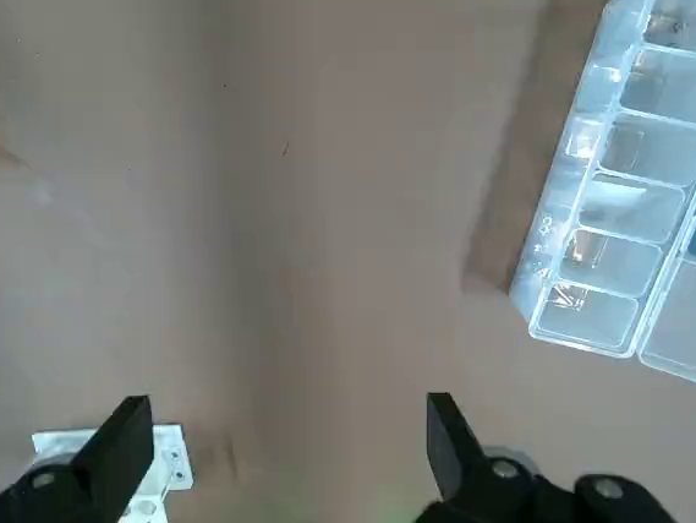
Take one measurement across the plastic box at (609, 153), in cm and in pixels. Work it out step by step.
Real size ≈ 35.6 cm
Edge pixels: (609, 3), (609, 354)
Size in pixels = 354 - 3 = 351 px
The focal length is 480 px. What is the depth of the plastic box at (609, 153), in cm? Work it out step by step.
Depth = focal length · real size / size in pixels = 480 · 35.6 / 351 = 48.7 cm
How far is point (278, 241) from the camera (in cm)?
57.7
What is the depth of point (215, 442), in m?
0.655
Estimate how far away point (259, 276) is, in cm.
59.0
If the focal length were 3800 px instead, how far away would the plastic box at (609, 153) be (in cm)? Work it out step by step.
Depth = focal length · real size / size in pixels = 3800 · 35.6 / 351 = 385.4 cm
